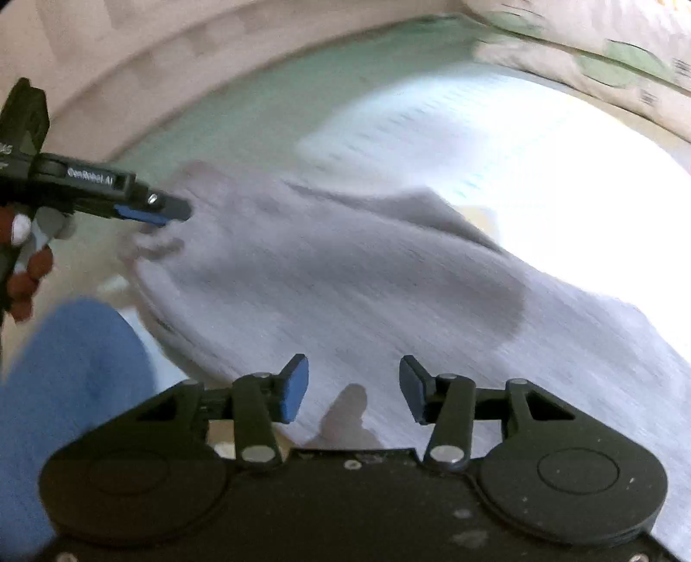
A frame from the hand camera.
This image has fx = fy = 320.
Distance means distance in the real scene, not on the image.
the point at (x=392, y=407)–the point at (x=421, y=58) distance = 61.4cm
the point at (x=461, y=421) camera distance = 6.8cm
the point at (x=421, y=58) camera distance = 49.0cm
